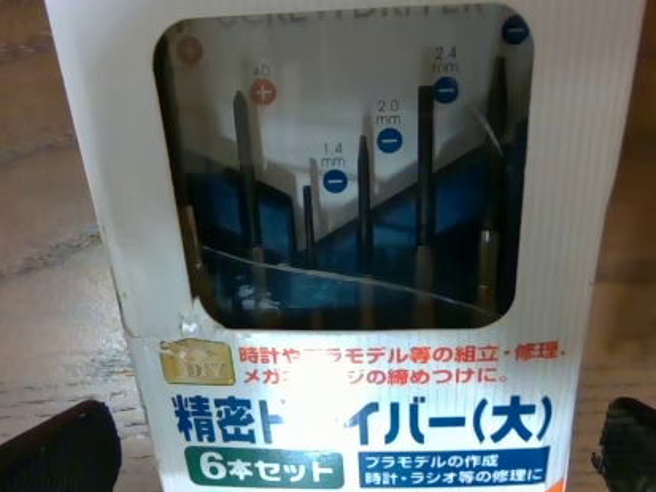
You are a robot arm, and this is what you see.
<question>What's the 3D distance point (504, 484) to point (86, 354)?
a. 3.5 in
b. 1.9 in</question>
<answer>a.</answer>
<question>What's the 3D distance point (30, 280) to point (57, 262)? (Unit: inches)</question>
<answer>0.3 in</answer>
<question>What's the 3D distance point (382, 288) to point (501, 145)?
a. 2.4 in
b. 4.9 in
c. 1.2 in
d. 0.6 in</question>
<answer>c.</answer>
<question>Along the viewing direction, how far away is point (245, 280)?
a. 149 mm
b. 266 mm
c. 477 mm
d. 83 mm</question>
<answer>d.</answer>
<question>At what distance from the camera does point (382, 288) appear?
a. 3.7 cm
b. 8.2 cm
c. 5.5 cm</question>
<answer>b.</answer>
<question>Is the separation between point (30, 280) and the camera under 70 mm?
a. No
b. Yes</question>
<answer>a.</answer>
